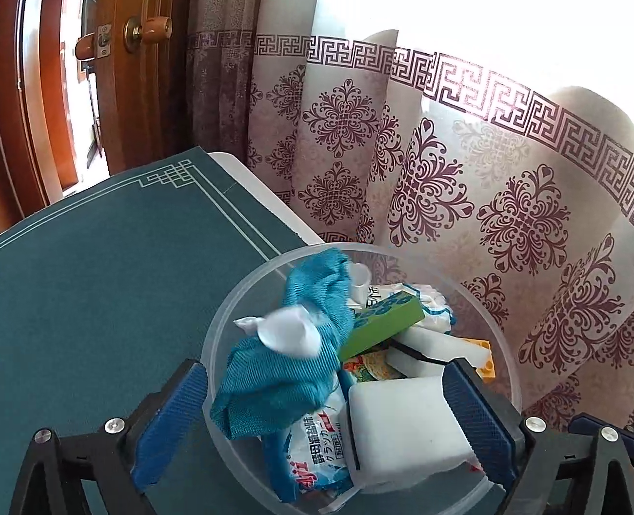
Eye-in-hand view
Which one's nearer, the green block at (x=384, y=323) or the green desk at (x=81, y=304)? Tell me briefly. the green block
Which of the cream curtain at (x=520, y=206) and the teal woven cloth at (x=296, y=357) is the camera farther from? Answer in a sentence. The cream curtain is farther.
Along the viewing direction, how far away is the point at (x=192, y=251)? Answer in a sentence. It's about 27.8 cm away.
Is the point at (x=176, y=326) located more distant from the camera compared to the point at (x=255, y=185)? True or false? false
